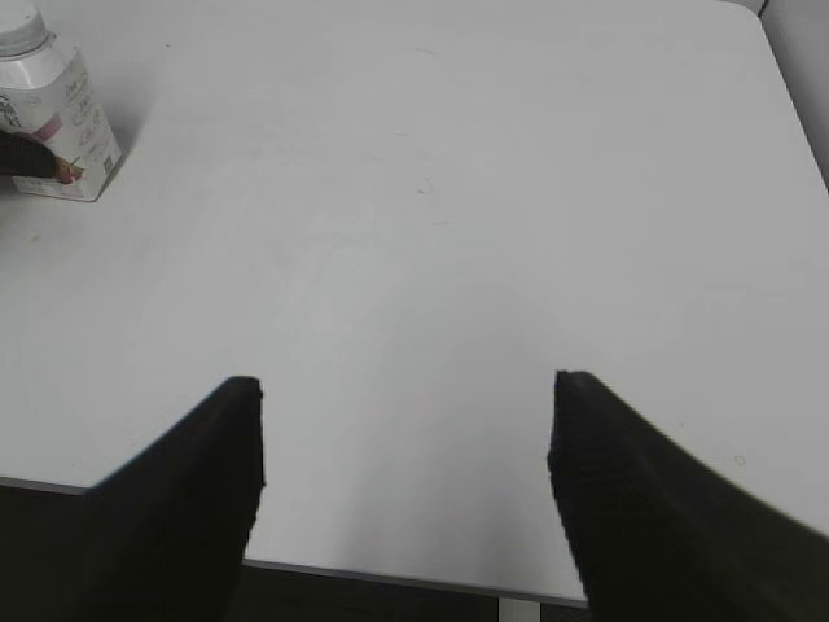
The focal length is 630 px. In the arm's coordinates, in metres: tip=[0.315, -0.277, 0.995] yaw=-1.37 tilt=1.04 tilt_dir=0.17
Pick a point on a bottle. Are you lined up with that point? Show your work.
Bottle: pixel (57, 123)
Where the gripper would land, going straight down: (373, 611)
Offset right in the picture ≈ -0.202 m
Offset up in the picture ≈ 0.263 m
Picture right, in the arm's axes = (cos(yaw), sin(yaw)) = (cos(-1.37), sin(-1.37)) = (0.199, -0.980)
Picture up, in the arm's axes = (-sin(yaw), cos(yaw)) = (0.980, 0.199)
Move = offset right × picture right + offset up × picture up = -0.202 × (0.199, -0.980) + 0.263 × (0.980, 0.199) = (0.218, 0.250) m
Target = tip + move = (0.315, -0.277) + (0.218, 0.250) = (0.533, -0.027) m
Distance to move = √(0.218² + 0.250²) = 0.332 m
Lined up (within 0.02 m)? 0.332 ≥ 0.02, so no
